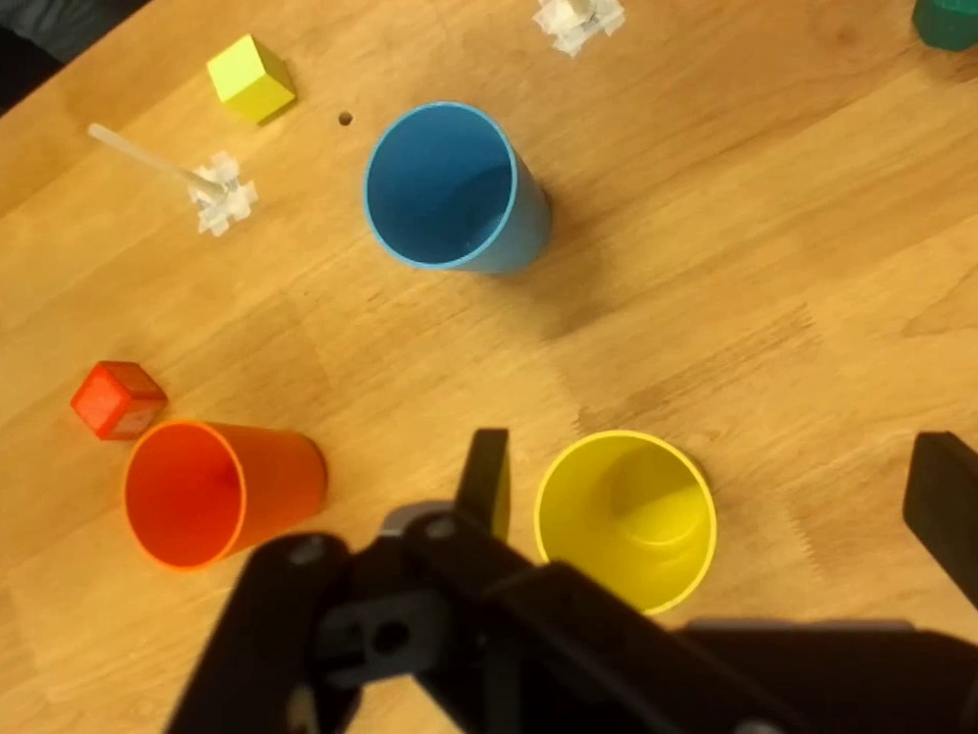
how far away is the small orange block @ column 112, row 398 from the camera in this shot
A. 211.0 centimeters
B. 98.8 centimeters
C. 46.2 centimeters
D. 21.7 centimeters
C
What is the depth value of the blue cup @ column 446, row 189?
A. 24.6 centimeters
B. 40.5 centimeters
B
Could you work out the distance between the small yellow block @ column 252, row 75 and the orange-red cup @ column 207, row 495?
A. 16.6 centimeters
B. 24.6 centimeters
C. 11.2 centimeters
B
